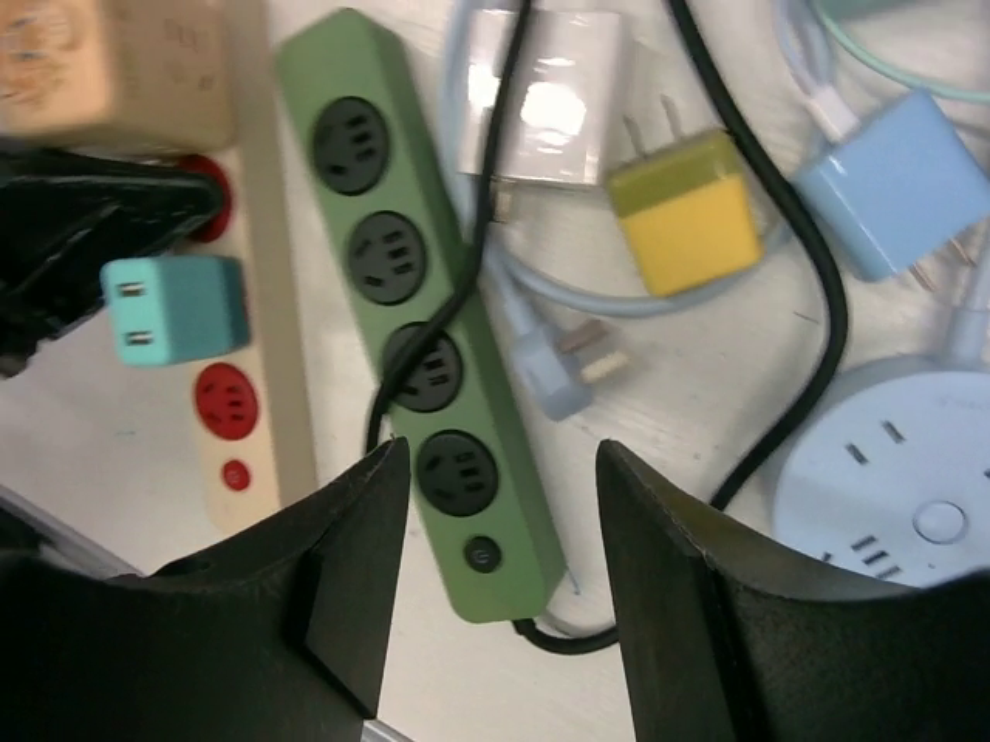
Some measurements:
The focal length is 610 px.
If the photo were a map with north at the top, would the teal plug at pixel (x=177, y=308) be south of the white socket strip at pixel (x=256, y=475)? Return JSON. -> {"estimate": "no"}
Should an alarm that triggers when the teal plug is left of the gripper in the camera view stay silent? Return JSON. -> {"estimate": "no"}
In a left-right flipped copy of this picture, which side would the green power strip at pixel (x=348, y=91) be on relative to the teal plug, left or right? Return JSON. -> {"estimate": "left"}
